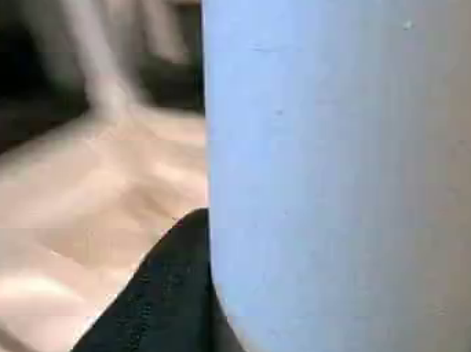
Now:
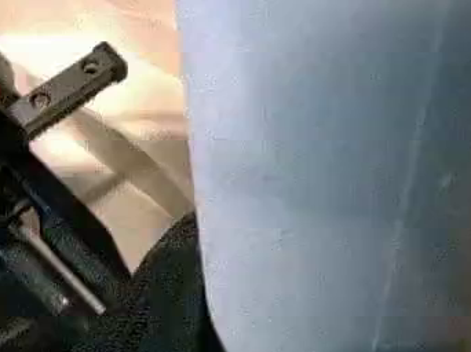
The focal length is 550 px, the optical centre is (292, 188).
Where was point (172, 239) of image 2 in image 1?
on the gripper
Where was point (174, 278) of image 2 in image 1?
on the gripper
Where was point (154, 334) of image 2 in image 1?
on the gripper
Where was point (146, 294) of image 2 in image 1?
on the gripper
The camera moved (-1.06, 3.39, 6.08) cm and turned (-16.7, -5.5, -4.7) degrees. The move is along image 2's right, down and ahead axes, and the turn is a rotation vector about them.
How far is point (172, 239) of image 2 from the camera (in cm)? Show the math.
In image 1: it moves with the camera, so can't triangulate
Depth: about 8.5 cm
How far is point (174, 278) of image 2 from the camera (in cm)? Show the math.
In image 1: it moves with the camera, so can't triangulate
Depth: about 7.7 cm
